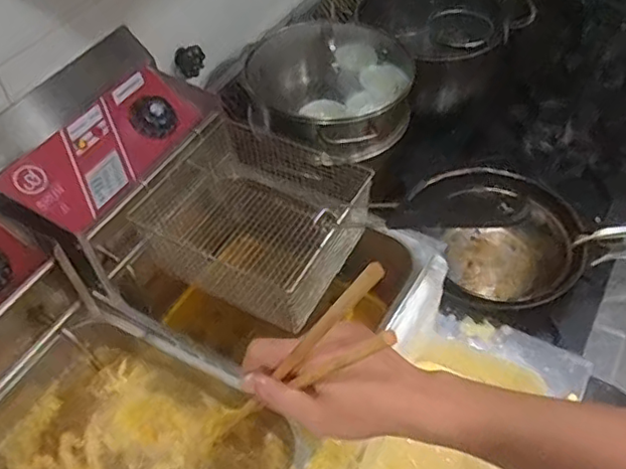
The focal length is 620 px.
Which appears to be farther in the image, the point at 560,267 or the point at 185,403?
the point at 560,267

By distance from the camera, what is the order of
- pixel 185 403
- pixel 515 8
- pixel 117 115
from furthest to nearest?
pixel 515 8 → pixel 117 115 → pixel 185 403

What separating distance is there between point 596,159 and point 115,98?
88.5cm

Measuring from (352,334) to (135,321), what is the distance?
0.310m

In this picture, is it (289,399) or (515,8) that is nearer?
(289,399)

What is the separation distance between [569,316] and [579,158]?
0.400m

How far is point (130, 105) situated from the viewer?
75.6cm

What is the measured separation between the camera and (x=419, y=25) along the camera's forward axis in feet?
3.871

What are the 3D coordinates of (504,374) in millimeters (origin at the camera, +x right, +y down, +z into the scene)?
(241, 176, 776)

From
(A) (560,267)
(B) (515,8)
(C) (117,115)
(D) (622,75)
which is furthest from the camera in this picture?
(D) (622,75)

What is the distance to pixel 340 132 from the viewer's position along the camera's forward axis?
36.51 inches

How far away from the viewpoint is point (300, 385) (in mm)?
451

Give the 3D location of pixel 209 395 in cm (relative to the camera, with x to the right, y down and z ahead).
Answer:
(-11.4, 17.8, 68.4)

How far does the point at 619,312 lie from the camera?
97.8cm

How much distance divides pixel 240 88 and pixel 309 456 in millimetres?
543

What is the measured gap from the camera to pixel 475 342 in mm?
852

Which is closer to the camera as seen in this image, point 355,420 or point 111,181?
point 355,420

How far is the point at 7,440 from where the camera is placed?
2.163 feet

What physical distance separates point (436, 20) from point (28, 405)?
945mm

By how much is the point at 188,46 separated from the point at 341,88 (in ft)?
0.825

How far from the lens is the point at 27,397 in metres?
0.692

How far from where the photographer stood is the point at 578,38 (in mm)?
1415

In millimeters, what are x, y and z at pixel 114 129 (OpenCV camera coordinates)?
(-239, -126, 741)
